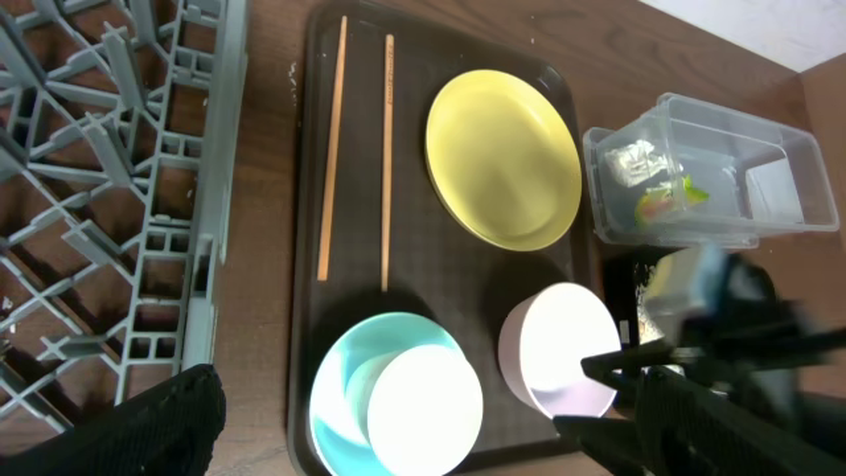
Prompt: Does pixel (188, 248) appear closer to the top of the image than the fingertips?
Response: Yes.

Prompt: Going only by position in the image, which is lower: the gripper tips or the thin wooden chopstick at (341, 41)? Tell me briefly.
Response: The gripper tips are lower in the image.

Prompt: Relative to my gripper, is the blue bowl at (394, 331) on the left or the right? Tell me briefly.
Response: Left!

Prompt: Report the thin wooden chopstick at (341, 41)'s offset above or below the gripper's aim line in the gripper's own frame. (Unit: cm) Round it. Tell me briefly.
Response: Roughly 6 centimeters up.

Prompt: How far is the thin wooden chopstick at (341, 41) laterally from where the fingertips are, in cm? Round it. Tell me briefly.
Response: I'd say 8 centimeters left.

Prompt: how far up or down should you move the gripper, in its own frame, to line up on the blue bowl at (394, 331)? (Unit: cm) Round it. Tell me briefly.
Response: Move 12 centimeters down.

